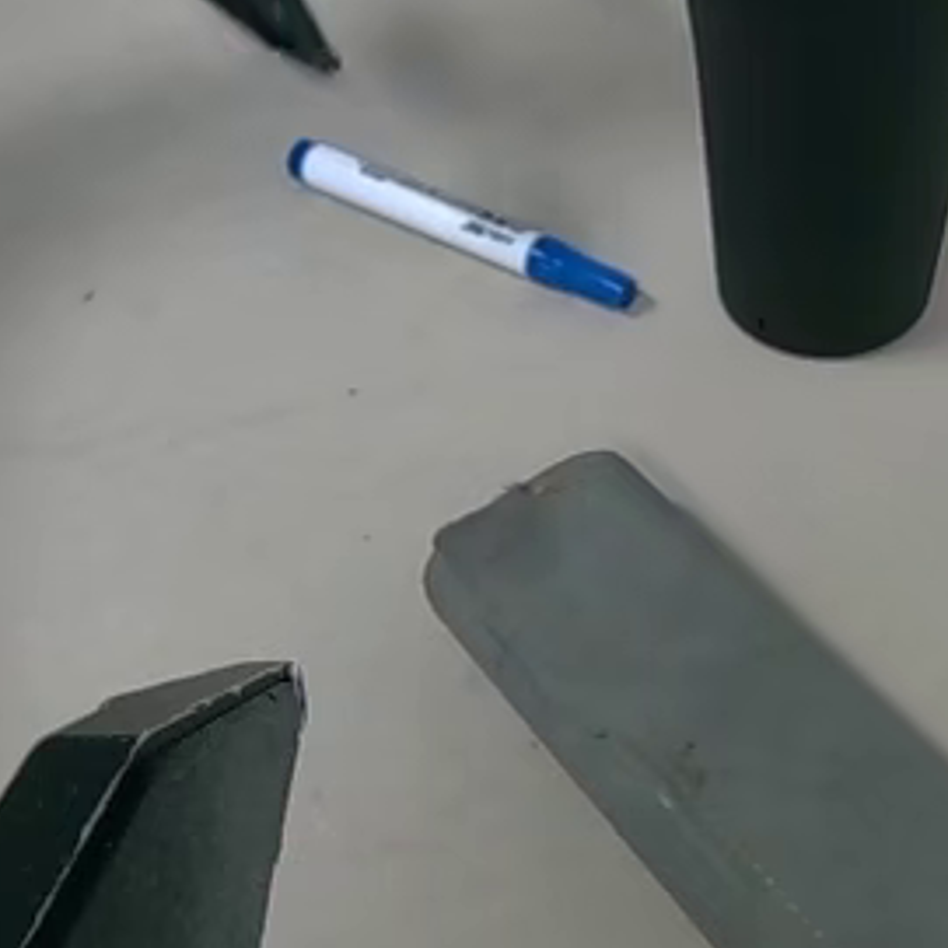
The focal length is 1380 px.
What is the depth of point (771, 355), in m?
0.38
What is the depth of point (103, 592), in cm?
34.3
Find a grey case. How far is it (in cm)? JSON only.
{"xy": [876, 904], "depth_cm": 24.9}
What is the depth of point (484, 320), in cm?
39.4
